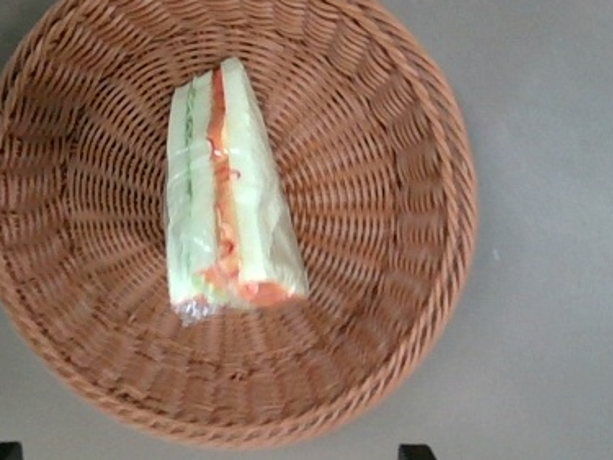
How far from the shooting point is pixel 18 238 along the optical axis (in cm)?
38.5

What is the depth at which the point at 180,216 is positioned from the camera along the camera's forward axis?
1.028 ft

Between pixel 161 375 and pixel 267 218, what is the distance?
6.20 inches

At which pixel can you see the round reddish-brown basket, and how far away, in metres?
(64, 94), 0.380 metres

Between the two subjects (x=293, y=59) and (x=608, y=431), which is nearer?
(x=293, y=59)

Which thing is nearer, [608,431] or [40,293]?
[40,293]

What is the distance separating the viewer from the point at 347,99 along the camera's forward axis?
386 millimetres

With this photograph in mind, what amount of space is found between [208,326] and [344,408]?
0.105 metres

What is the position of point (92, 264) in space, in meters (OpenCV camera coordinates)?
(-0.144, 0.023, 0.417)

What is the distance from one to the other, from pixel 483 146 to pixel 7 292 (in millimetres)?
307

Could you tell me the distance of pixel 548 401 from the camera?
434 millimetres

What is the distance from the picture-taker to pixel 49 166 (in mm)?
397

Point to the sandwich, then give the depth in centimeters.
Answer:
(229,198), 31.3 centimeters

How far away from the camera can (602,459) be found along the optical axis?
440mm

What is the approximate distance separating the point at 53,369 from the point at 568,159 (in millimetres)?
345

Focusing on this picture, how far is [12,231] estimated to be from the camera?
38.1 cm

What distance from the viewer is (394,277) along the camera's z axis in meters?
0.397

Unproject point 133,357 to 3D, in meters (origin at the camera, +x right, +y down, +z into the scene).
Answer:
(-0.116, 0.085, 0.413)

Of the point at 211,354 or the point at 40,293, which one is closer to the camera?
the point at 40,293
